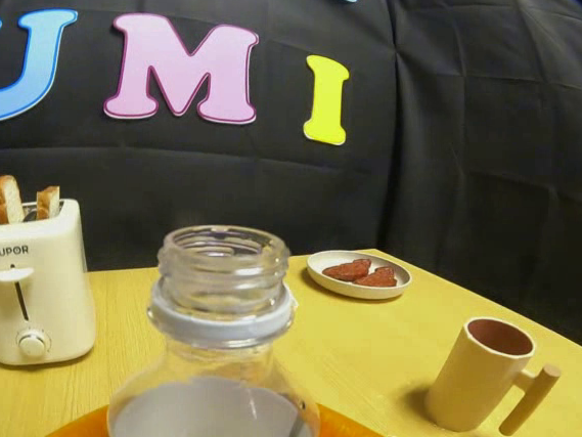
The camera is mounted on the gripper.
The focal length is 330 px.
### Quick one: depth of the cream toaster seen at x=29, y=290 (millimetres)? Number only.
222

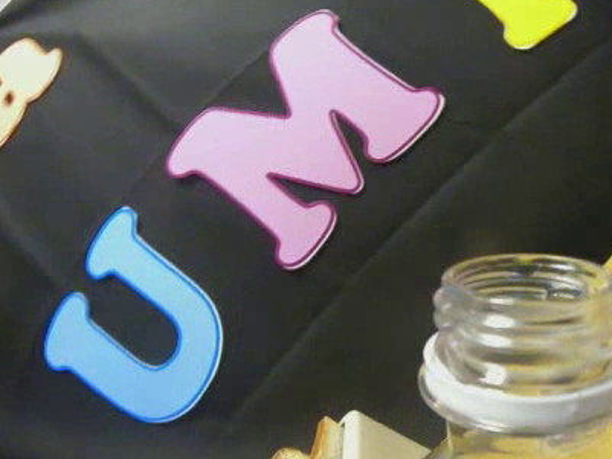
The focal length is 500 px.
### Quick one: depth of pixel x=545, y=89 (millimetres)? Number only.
687

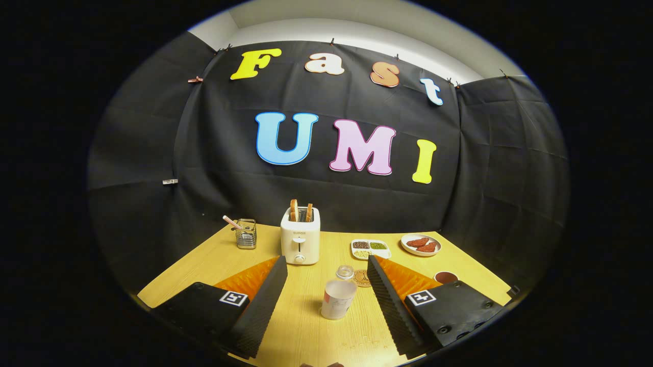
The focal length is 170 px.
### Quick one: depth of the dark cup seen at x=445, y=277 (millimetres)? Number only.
310

